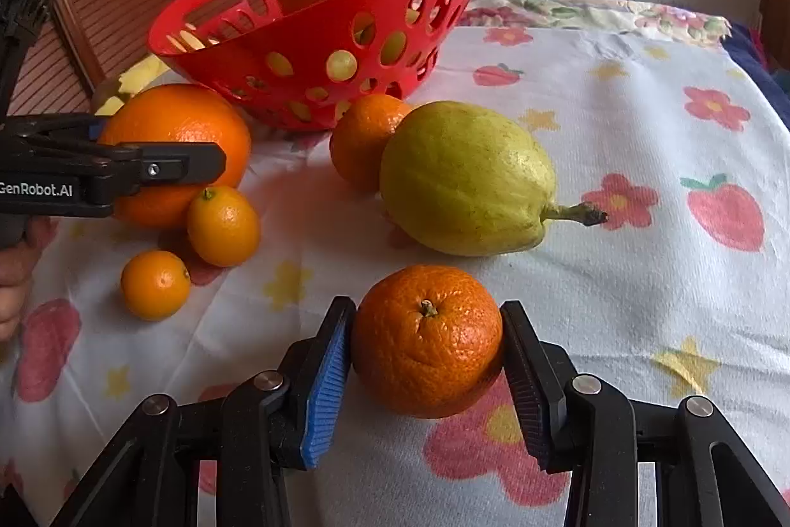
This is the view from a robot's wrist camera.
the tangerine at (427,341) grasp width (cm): 4.0
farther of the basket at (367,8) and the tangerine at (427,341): basket
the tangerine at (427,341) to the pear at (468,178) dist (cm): 5.6
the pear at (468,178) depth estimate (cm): 12.6
